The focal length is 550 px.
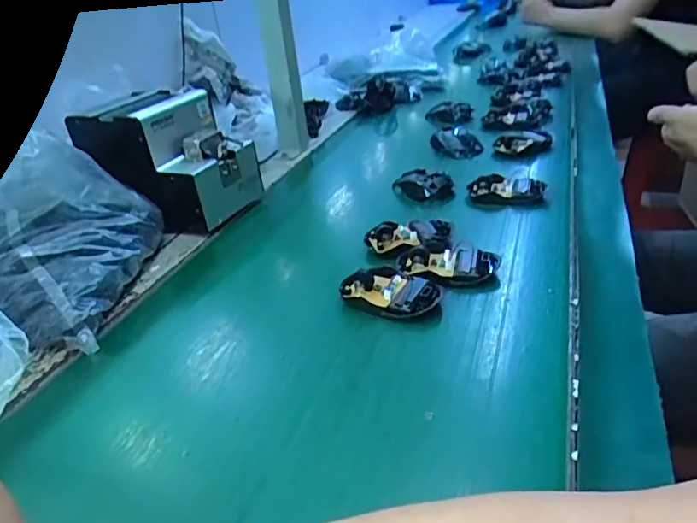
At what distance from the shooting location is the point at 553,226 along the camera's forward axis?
1.976ft

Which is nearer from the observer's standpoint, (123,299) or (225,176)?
(123,299)

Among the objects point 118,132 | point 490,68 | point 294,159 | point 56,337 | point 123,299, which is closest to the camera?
point 56,337

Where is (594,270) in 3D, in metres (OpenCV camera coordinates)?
(0.237, 0.009, 0.526)

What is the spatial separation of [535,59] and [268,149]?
79.5cm

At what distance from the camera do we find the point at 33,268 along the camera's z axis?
0.513 m

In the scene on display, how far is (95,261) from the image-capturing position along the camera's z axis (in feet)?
1.761

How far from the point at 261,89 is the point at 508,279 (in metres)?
0.745

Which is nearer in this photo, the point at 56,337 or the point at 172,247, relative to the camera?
the point at 56,337

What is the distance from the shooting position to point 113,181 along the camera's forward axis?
60.4cm

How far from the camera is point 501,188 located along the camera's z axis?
694 millimetres

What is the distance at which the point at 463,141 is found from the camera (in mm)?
841

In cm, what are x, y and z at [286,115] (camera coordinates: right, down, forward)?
(-10.2, -24.1, 90.5)

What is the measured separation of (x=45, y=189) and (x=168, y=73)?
57.5cm

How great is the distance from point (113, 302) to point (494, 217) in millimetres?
420

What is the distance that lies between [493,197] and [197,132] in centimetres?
38.1

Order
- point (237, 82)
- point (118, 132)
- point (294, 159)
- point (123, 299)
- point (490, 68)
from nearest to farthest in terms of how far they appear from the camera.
point (123, 299)
point (118, 132)
point (294, 159)
point (237, 82)
point (490, 68)

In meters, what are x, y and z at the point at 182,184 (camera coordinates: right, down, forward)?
(-0.196, -0.091, 0.646)

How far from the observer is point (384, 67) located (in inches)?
53.87

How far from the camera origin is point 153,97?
75.2 cm

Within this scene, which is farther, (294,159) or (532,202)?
(294,159)

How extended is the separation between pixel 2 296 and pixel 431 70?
1.053 metres

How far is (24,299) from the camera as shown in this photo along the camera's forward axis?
0.495 meters
